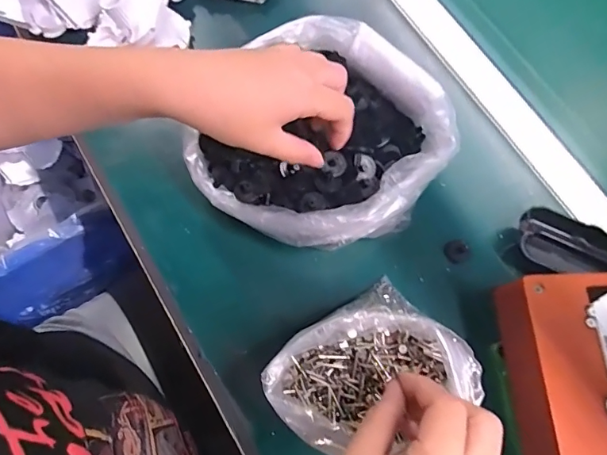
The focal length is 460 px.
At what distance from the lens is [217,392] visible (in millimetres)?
340

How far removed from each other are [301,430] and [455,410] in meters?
0.099

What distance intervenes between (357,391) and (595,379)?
15.8 centimetres

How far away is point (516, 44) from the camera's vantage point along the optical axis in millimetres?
1343

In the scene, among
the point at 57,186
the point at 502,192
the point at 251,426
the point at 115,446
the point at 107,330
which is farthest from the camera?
the point at 57,186

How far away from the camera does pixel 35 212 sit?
72.7cm

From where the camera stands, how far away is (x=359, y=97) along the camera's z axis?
37.6cm

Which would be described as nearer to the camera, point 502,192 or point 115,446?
point 115,446

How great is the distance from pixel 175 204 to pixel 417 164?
0.199 meters

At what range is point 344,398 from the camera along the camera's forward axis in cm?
28.5

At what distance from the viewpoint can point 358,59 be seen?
367 millimetres

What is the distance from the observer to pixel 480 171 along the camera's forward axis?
0.444m

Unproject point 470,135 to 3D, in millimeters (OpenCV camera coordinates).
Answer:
(152, -84, 446)

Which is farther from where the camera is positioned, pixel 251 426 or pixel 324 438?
pixel 251 426

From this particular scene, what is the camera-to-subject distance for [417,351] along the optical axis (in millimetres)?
290

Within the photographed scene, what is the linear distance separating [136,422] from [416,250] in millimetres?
275

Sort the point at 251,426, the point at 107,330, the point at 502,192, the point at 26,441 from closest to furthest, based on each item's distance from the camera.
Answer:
the point at 26,441, the point at 251,426, the point at 502,192, the point at 107,330

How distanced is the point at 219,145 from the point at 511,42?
4.197 ft

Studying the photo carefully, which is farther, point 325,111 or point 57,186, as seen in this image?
point 57,186

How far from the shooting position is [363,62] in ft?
1.207

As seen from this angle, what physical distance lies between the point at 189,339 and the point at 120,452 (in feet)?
0.316

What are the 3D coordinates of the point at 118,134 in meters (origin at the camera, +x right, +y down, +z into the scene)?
(-0.173, -0.086, 0.418)

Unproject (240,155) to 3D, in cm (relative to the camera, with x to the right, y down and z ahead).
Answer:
(-5.0, -5.4, 35.2)
